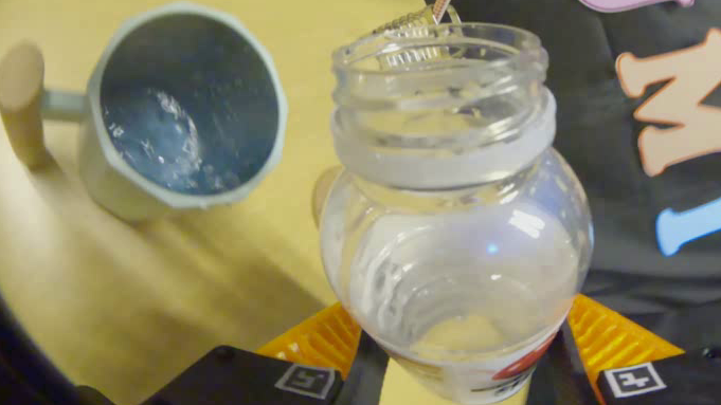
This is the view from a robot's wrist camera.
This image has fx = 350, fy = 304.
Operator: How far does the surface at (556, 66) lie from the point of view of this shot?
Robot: 64.4 centimeters
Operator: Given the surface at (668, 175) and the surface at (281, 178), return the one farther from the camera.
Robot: the surface at (668, 175)
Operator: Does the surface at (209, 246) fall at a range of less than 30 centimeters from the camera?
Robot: yep
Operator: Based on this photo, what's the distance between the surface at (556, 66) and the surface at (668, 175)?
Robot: 44.2 centimeters
